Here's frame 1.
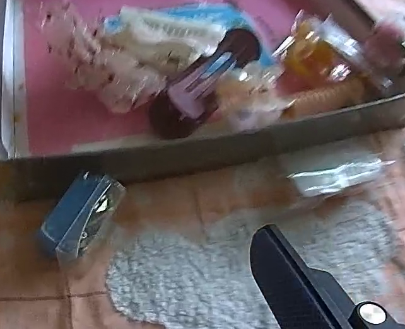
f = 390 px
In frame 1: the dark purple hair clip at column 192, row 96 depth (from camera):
23 cm
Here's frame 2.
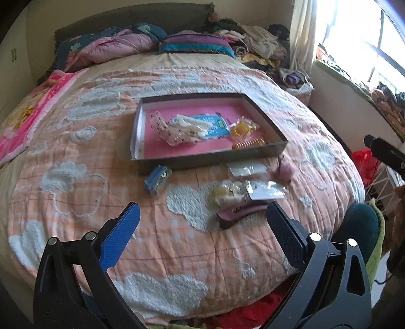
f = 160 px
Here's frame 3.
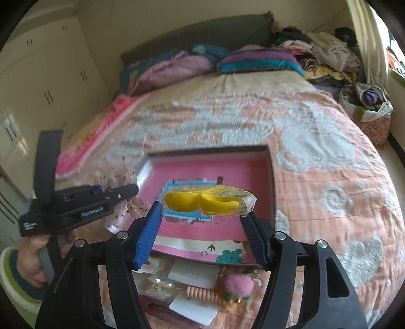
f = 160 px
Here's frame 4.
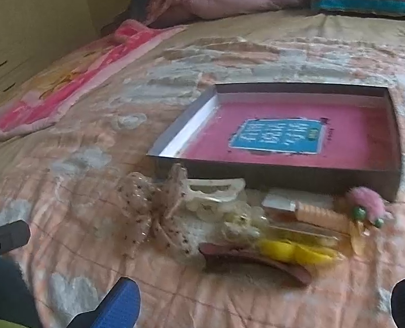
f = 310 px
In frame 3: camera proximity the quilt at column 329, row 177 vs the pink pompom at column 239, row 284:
the pink pompom
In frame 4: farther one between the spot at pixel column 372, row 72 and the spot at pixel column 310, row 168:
the spot at pixel column 372, row 72
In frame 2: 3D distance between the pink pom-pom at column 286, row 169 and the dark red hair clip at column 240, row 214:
13 cm
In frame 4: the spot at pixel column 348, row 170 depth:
28 cm
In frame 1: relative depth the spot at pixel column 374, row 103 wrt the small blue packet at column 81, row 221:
7 cm
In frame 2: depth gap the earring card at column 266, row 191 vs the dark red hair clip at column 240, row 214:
4 cm
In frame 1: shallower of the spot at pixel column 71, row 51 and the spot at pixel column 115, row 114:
the spot at pixel column 71, row 51
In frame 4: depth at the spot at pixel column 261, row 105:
51 cm
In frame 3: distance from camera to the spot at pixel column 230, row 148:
32 cm
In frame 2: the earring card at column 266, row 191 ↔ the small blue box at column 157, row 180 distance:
18 cm
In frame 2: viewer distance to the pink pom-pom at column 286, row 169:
26 cm
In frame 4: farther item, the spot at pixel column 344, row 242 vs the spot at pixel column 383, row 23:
the spot at pixel column 383, row 23
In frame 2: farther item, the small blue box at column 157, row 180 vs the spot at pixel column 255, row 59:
the spot at pixel column 255, row 59
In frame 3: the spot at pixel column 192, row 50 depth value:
101 cm
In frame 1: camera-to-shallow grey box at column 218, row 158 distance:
22 cm
